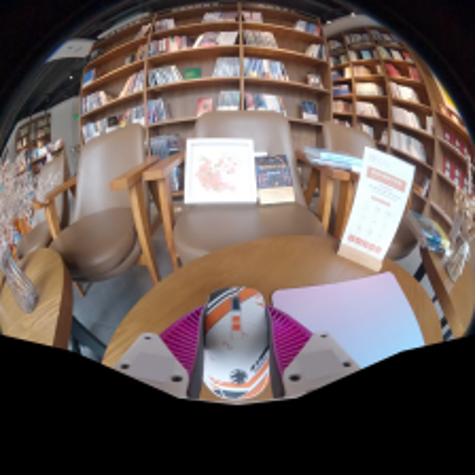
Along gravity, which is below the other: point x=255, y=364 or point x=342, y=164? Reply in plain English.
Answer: Point x=255, y=364 is lower.
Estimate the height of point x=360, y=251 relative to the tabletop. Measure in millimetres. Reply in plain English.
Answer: It's 18 millimetres up.
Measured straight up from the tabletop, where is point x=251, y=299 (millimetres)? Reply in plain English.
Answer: It's 95 millimetres up.
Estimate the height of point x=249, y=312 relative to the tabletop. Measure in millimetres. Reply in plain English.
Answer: Its height is 94 millimetres.
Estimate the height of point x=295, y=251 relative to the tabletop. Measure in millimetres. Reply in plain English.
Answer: Its height is 0 millimetres.
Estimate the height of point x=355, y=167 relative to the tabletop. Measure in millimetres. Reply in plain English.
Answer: It's 114 millimetres up.
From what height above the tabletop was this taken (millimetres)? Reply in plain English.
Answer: It's 221 millimetres up.
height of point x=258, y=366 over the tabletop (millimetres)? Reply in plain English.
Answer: Its height is 72 millimetres.
